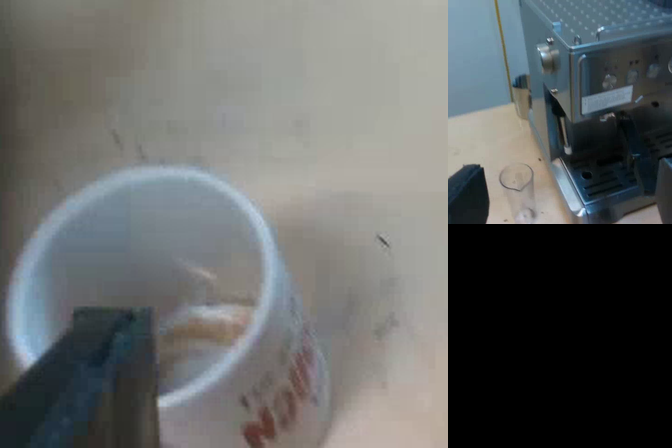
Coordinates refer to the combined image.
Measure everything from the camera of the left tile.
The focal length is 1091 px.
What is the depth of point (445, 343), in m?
0.406
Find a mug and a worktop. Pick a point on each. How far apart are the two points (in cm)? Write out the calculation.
Mug: at (260, 375), depth ≈ 32.8 cm
Worktop: at (350, 34), depth ≈ 50.2 cm
Difference in the image plane ≈ 12.0 cm
Depth difference = 50.2 - 32.8 = 17.4 cm
Straight-line distance = sqrt(difference in the image plane^2 + depth difference^2) = sqrt(12.0^2 + 17.4^2) = 21.1 cm
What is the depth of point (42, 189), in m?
0.478
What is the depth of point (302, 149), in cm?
46.9
